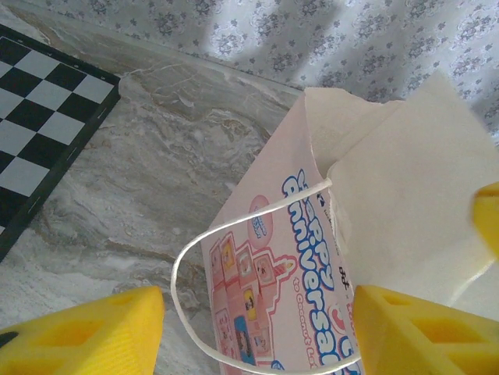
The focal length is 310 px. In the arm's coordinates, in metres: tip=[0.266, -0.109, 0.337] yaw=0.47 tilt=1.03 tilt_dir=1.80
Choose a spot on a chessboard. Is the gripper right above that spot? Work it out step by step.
Chessboard: at (31, 118)
Where the gripper would land: (157, 353)
Gap right in the image ≈ -0.201 m
Gap up in the image ≈ 0.257 m
Image right, in the arm's axes = (cos(yaw), sin(yaw)) = (cos(0.47), sin(0.47)) = (0.892, 0.453)
Image up, in the arm's axes = (-sin(yaw), cos(yaw)) = (-0.453, 0.892)
Move = gap right × image right + gap up × image up = -0.201 × (0.892, 0.453) + 0.257 × (-0.453, 0.892) = (-0.296, 0.138) m
Target = tip + move = (0.266, -0.109) + (-0.296, 0.138) = (-0.030, 0.029) m
Length of the move = √((-0.296)² + 0.138²) = 0.327 m
Lined up (within 0.02 m)? 0.327 ≥ 0.02, so no
